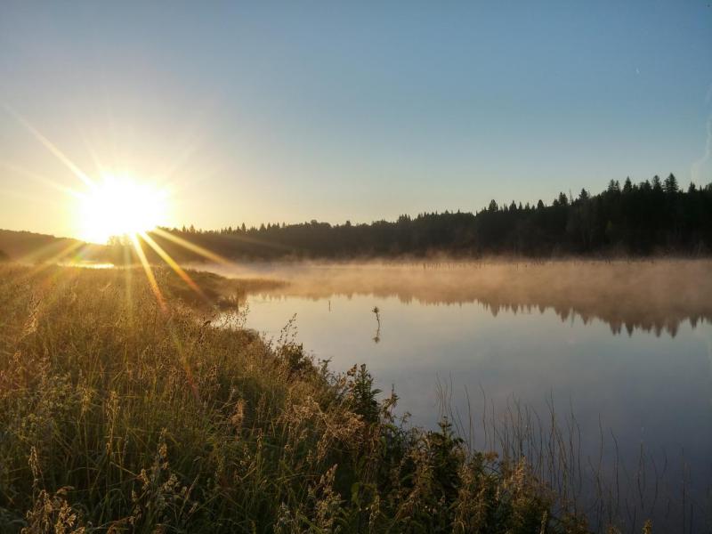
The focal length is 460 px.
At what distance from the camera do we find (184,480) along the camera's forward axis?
3678 millimetres

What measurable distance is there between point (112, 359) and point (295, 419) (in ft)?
10.0

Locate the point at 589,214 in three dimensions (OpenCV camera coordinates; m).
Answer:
(38.12, -8.50, 74.25)

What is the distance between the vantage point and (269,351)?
1217 centimetres

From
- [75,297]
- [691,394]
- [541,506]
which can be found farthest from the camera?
[691,394]

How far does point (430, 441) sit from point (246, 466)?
2312 mm

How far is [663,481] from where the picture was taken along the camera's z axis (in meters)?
6.42

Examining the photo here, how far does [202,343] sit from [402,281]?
40.8 meters

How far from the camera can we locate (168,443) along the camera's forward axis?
154 inches

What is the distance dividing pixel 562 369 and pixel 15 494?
12.2 m

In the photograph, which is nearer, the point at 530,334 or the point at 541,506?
the point at 541,506

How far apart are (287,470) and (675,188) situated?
8939 centimetres

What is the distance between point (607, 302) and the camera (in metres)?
26.6

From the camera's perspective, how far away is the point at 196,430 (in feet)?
13.5

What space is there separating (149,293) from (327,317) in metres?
13.2

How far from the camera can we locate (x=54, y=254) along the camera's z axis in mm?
52781

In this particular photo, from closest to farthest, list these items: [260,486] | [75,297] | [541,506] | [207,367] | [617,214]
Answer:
1. [260,486]
2. [541,506]
3. [207,367]
4. [75,297]
5. [617,214]

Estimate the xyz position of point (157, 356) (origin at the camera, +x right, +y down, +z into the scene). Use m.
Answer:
(-2.53, 1.14, 5.78)

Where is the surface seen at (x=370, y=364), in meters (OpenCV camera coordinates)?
(0.43, 2.83, 13.20)

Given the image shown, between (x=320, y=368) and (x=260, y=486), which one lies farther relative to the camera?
(x=320, y=368)

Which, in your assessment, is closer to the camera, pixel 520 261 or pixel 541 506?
pixel 541 506

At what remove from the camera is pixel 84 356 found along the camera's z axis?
18.1ft

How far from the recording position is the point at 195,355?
21.8 feet
